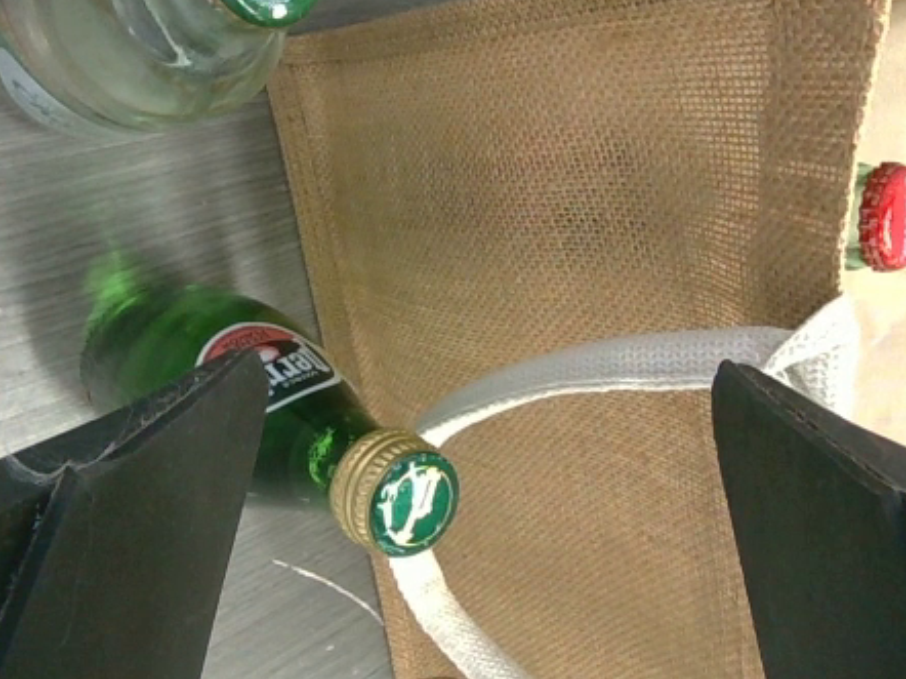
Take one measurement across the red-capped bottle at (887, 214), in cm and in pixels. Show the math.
True size ≈ 2.6 cm
Endpoints: (882, 269), (893, 163)
Size in pixels = √((893 − 882)² + (269 − 163)²) = 107 px
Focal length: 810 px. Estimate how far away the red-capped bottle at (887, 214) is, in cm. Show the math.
Depth = focal length × true size / size in pixels = 810 × 2.6 / 107 = 19.7 cm
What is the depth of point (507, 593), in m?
0.336
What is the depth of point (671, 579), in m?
0.267
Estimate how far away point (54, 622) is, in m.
0.079
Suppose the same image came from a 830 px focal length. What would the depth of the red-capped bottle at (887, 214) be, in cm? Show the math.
Depth = focal length × true size / size in pixels = 830 × 2.6 / 107 = 20.2 cm
